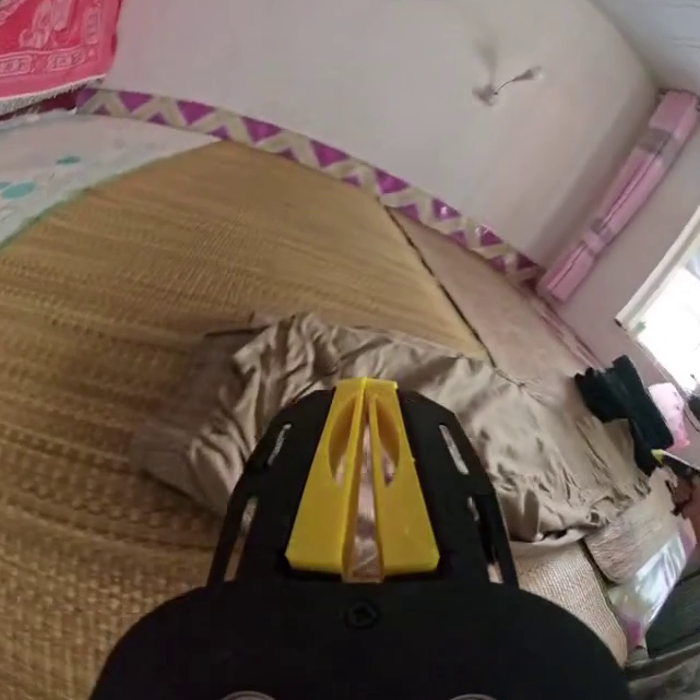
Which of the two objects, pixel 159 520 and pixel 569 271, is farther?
pixel 569 271

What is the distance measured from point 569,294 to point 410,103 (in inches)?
100.28

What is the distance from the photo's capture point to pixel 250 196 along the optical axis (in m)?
1.117

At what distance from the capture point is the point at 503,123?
216.7 centimetres

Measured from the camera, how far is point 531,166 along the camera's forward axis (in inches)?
96.26

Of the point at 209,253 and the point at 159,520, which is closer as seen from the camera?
the point at 159,520

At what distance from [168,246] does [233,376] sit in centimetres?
44.7

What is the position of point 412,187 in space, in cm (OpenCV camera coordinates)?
(53.5, -146.8, 253.0)

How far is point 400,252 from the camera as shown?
1.398m

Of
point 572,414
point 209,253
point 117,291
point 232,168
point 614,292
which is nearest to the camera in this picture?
point 117,291

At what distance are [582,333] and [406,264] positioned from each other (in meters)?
2.631

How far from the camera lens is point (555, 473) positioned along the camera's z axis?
589 mm

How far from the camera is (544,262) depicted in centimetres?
319.7

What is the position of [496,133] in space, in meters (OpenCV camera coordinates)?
(1.282, -2.009, 2.234)

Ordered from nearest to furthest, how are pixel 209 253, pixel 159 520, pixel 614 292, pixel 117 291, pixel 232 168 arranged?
pixel 159 520 < pixel 117 291 < pixel 209 253 < pixel 232 168 < pixel 614 292

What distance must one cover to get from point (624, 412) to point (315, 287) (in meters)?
1.383

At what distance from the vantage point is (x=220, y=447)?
1.002 ft

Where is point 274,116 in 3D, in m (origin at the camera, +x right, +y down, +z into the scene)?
(-0.603, -1.811, 1.980)

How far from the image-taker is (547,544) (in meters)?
0.446

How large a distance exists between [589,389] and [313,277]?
134.5 centimetres

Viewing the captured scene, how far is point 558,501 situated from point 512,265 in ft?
10.783

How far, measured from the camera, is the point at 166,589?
20.6 centimetres
